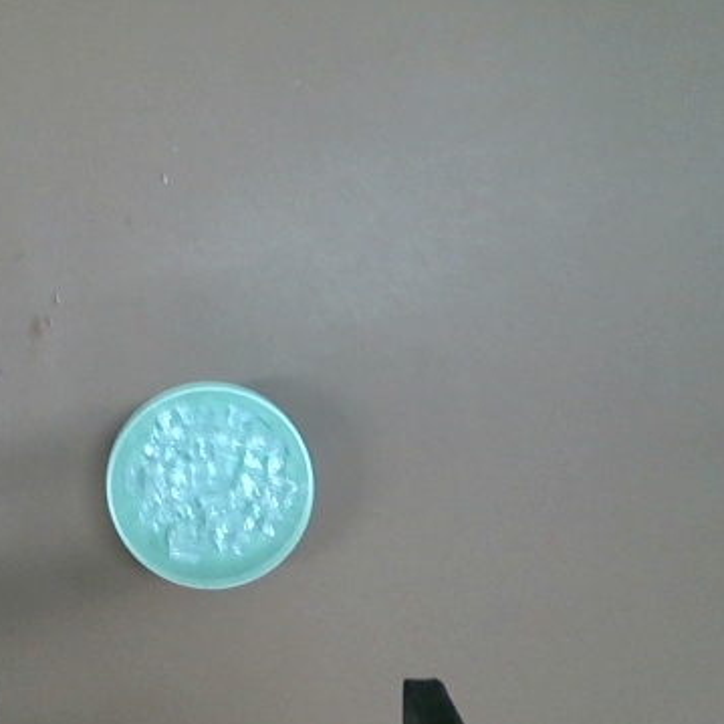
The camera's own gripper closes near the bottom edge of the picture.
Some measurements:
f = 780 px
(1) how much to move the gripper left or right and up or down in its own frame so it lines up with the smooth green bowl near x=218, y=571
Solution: Left by 6 mm, then down by 87 mm.
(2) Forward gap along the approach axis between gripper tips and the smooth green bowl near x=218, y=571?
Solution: 362 mm.
